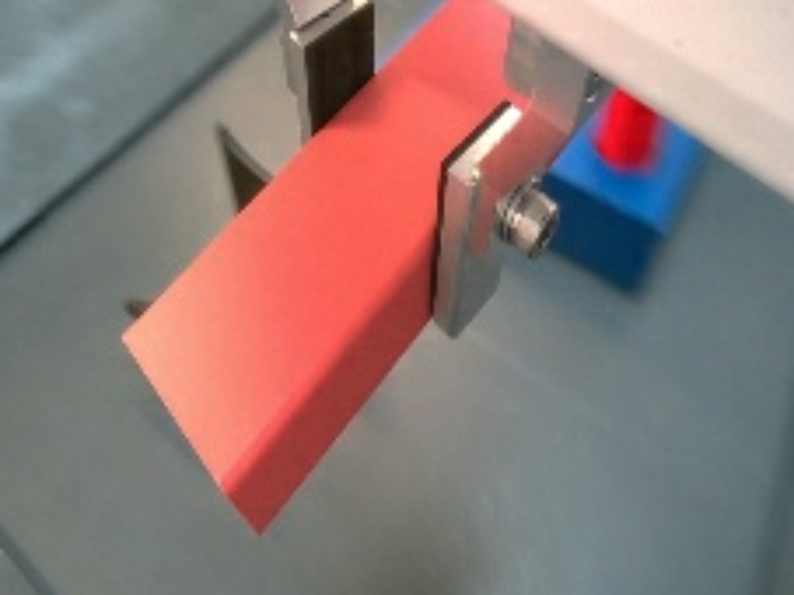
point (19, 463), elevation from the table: 0.0 centimeters
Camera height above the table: 29.0 centimeters
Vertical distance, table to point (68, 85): 4.2 centimeters
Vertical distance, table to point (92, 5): 6.5 centimeters
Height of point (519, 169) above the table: 21.4 centimeters
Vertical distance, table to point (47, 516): 0.0 centimeters
